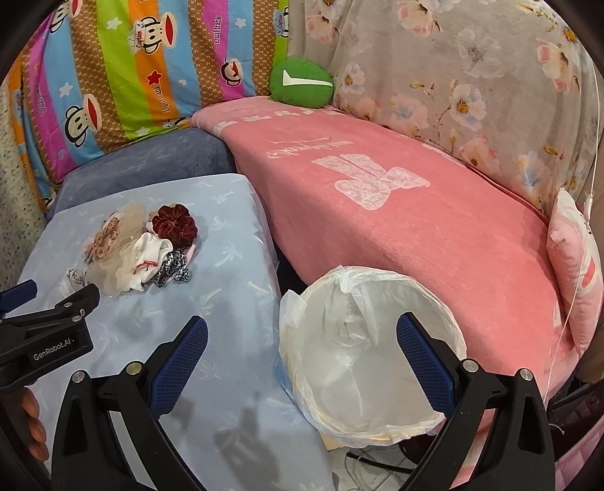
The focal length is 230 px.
Query: Pixel x=501, y=245 — depth?
a. 14.9 inches b. 28.7 inches c. 4.0 inches d. 7.7 inches
Result: a. 14.9 inches
Query: Camera distance of pixel x=465, y=124?
a. 24.0 inches b. 47.5 inches c. 12.1 inches
Result: a. 24.0 inches
Query: pixel x=453, y=311 further than 7.1 inches from cam
a. No b. Yes
Result: b. Yes
